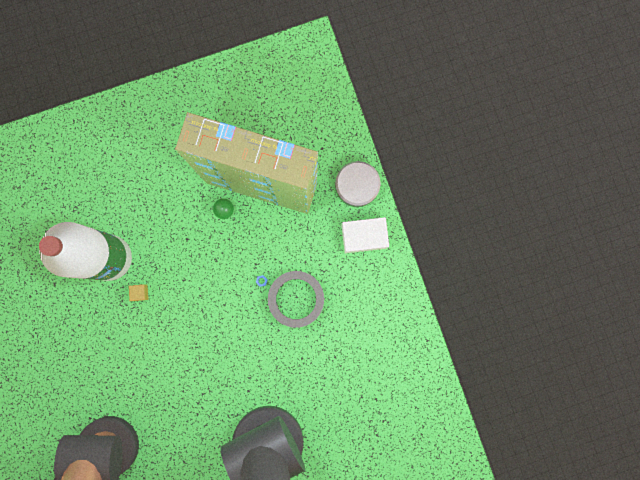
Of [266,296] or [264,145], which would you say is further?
[266,296]

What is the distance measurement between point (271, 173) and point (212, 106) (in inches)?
15.57

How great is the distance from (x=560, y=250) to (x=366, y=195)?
1135 millimetres

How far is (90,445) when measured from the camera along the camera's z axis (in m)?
1.191

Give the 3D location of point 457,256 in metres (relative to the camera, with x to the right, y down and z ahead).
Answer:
(0.432, 0.052, 2.252)

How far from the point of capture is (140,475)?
52.64 inches

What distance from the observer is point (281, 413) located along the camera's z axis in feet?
4.313

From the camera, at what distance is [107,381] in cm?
135.1

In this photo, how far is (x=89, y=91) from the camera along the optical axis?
228.3cm

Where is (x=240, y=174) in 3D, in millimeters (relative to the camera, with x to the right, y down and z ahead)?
(-124, -102, 1119)

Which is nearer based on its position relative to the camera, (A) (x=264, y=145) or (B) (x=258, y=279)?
(A) (x=264, y=145)

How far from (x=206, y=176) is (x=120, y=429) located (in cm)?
48.9

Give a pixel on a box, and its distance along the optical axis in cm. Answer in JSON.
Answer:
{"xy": [249, 162], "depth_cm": 106.3}

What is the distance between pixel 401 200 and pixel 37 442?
4.312 feet

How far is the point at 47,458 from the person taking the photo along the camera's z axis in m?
1.338

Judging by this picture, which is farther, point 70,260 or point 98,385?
point 98,385

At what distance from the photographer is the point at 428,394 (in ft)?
4.444

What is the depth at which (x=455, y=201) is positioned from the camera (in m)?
2.266

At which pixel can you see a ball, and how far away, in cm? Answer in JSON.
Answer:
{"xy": [223, 208], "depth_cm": 134.0}
